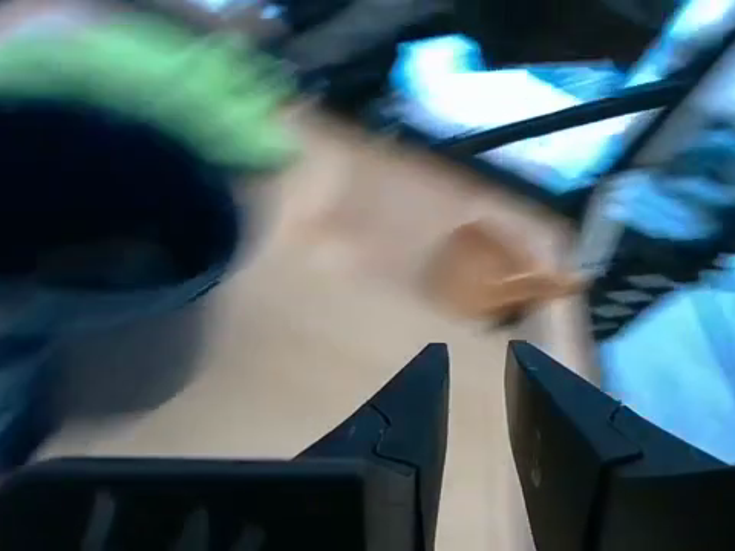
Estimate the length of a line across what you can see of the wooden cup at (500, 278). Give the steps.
Real span ~ 8.9 cm
Opposite edges: (476, 320), (518, 249)
Span in the image = sqrt((518 - 476)**2 + (320 - 249)**2) = 82 px
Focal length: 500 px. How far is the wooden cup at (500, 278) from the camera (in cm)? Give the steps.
Depth = focal length * real span / span in the image = 500 * 8.9 / 82 = 54.3 cm
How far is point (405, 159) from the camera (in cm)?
65.2
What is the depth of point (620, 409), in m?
0.072
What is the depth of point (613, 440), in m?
0.063
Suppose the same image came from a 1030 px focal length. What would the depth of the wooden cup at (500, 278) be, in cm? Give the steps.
Depth = focal length * real span / span in the image = 1030 * 8.9 / 82 = 111.8 cm
